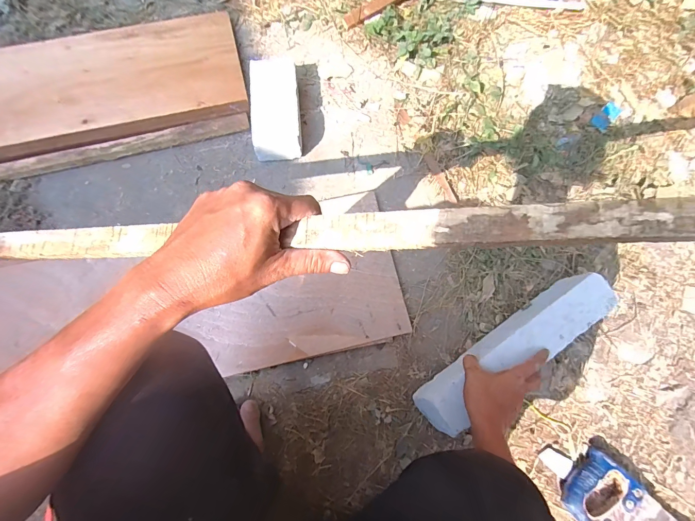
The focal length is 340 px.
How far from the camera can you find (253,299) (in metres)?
0.647

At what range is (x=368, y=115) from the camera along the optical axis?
769 millimetres

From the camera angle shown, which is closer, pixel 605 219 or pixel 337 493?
pixel 605 219

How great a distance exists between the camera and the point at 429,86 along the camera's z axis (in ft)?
2.589

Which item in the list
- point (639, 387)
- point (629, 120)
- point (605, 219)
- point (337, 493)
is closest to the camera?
point (605, 219)

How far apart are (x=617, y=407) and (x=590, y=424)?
0.213ft

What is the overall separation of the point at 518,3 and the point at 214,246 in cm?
104.6

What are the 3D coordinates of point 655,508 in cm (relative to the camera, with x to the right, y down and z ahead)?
(54.6, 44.1, 59.5)

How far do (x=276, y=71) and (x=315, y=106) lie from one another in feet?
0.353

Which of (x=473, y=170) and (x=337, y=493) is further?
(x=473, y=170)

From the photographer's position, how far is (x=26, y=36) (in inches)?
31.14

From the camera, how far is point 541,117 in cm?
78.2

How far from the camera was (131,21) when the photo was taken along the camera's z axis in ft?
2.715

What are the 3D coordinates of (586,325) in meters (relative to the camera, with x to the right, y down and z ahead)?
(0.406, 0.111, 0.571)

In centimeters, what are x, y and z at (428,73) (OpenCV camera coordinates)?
(19.1, -44.2, 79.5)

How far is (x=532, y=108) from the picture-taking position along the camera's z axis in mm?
788

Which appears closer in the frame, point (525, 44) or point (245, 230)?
point (245, 230)

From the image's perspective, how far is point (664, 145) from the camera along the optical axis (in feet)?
2.621

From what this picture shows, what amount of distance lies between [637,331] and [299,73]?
0.915m

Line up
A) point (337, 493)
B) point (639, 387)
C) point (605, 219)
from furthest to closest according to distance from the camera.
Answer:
point (639, 387) → point (337, 493) → point (605, 219)

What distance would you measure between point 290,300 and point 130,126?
0.518m

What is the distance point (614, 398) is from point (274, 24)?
111.5cm

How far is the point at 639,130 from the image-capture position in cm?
80.8
